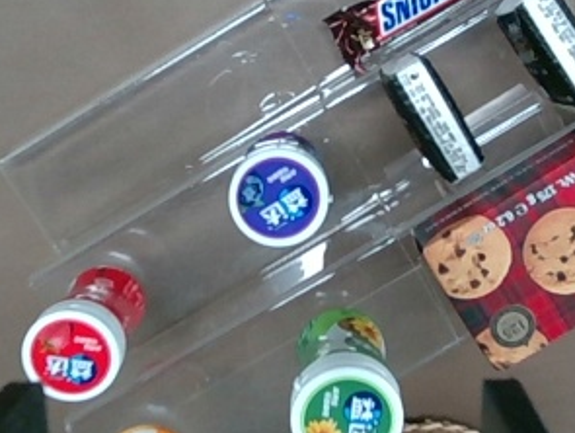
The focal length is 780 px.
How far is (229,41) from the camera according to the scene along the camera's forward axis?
55.4 cm

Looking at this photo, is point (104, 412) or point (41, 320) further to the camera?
point (104, 412)

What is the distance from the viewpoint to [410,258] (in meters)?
0.475

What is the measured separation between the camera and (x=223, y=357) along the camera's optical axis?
1.825 feet

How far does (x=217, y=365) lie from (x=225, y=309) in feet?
0.187

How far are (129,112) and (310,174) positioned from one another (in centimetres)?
21.7

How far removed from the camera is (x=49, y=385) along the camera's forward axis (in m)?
0.447

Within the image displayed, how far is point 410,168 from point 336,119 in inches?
2.58

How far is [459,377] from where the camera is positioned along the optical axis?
24.55 inches

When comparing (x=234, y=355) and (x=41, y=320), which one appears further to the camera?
(x=234, y=355)

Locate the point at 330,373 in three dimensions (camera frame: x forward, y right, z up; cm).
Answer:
(39.0, 2.1, -7.6)

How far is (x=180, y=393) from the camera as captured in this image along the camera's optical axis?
1.843 ft

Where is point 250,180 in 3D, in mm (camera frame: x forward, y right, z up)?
(411, -19, 19)

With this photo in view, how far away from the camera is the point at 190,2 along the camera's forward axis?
55.2 centimetres

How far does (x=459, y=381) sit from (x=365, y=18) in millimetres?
320

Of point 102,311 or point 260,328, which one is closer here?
point 102,311

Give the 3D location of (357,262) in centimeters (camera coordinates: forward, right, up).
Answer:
(50.2, 4.5, -2.9)

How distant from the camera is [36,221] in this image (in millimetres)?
593

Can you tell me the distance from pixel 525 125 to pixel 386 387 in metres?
0.257

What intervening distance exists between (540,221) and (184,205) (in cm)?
27.1

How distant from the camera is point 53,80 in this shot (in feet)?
1.861
